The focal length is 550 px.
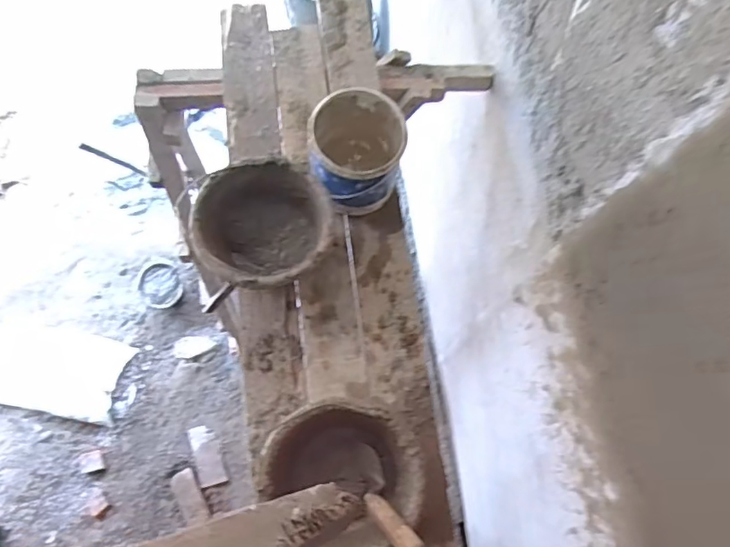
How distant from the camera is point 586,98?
36.95 inches

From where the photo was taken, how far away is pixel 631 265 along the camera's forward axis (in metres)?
0.826

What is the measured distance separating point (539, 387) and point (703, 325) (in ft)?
2.224

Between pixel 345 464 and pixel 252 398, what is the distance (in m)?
0.233

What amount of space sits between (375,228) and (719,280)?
0.650 meters

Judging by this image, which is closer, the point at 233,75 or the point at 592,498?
the point at 592,498

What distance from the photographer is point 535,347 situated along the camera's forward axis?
52.91 inches

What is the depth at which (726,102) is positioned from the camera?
0.604 metres

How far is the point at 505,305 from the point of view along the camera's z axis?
155.8 cm

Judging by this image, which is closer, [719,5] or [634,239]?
[719,5]

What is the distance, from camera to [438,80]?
135.6cm

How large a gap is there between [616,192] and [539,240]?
13.79 inches

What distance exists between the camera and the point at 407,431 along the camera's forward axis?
2.868 feet

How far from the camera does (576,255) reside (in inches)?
40.52

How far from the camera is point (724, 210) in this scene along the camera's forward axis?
624mm

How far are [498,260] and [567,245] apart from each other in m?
0.487

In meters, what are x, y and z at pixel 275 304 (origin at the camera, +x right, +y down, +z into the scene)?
(-0.183, 0.063, 1.125)

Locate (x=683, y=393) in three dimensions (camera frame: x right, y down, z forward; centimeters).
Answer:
(43.6, 16.5, 75.7)

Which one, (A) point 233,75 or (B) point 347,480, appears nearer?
(B) point 347,480

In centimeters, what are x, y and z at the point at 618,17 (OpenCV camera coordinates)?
(37.8, -38.1, 82.2)

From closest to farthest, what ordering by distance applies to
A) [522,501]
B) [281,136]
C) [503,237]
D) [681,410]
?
[681,410] → [281,136] → [503,237] → [522,501]

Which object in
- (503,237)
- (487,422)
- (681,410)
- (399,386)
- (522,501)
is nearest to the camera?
(681,410)

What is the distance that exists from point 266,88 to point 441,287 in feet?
4.704
